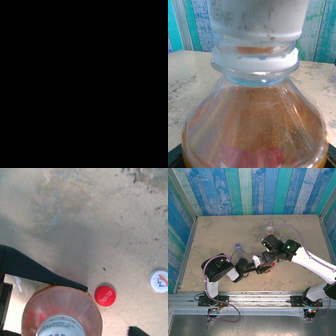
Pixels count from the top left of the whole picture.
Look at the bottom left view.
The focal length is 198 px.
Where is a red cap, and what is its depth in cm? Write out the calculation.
Location: (105, 295)
Edge pixels: (94, 295), (115, 295)
Size in pixels = 115 - 94 = 21 px
Physical size ≈ 2.9 cm
Distance from the camera = focal length · physical size / size in pixels = 198 · 2.9 / 21 = 27.3 cm
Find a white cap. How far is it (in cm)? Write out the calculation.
Location: (160, 280)
Edge pixels: (160, 270), (160, 292)
Size in pixels = 292 - 270 = 22 px
Physical size ≈ 3.2 cm
Distance from the camera = focal length · physical size / size in pixels = 198 · 3.2 / 22 = 28.8 cm
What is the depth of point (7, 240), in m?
0.30
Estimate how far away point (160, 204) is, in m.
0.29
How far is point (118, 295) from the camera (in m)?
0.29
